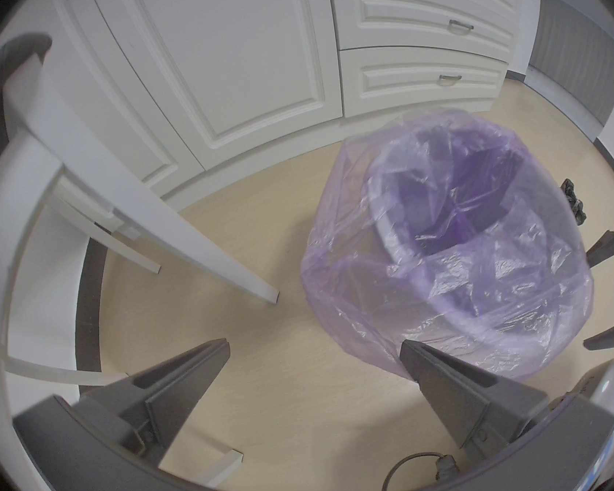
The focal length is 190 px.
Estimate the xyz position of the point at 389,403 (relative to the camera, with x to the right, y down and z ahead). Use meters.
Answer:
(0.131, 0.254, 0.229)

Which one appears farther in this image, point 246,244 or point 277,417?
point 246,244

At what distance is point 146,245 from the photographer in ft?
1.669

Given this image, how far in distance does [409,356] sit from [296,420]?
297 millimetres

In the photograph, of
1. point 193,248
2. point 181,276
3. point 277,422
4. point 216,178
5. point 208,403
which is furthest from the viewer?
point 216,178

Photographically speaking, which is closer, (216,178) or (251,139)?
(251,139)

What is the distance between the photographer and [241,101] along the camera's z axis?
34.7cm

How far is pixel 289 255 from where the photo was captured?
1.299ft

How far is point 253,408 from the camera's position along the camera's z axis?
0.264 meters

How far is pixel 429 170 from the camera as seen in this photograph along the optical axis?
0.161 m

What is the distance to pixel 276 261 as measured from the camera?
1.294 ft

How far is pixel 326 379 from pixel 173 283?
0.426m

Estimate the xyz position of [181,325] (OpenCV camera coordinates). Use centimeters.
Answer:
(-29.0, 18.3, 36.9)

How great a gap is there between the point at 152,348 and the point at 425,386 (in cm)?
56.5

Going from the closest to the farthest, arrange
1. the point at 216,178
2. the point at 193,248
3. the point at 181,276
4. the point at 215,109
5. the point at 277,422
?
the point at 193,248 → the point at 277,422 → the point at 215,109 → the point at 181,276 → the point at 216,178

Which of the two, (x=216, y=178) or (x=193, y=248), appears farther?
(x=216, y=178)

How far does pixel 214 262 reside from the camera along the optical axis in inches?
7.38

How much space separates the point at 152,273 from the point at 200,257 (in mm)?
451

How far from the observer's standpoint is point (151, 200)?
0.371ft

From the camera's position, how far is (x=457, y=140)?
5.76 inches

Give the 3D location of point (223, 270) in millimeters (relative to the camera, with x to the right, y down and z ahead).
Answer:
(-94, 28, 203)

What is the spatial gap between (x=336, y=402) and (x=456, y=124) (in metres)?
0.408

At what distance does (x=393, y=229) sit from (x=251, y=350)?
1.085 ft
